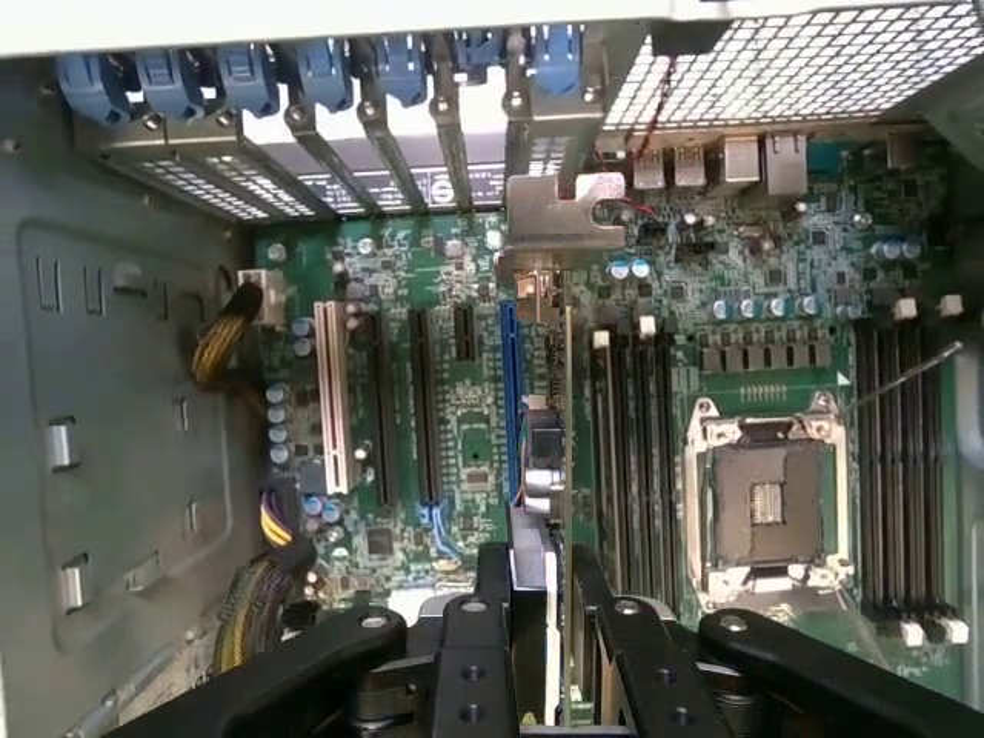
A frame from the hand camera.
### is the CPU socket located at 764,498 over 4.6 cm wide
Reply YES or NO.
YES

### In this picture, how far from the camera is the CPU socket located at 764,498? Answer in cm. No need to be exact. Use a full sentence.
Relative to the camera, the CPU socket located at 764,498 sits at a depth of 28 cm.

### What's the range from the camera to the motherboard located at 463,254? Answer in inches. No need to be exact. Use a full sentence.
The camera is separated from the motherboard located at 463,254 by 11 in.

